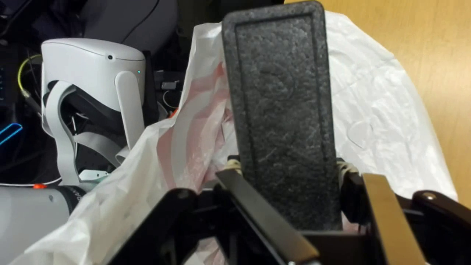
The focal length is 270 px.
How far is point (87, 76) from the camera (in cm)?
35.0
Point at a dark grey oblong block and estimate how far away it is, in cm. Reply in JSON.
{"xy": [277, 88], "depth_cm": 13.8}
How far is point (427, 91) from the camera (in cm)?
31.6
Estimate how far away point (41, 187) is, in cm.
37.2
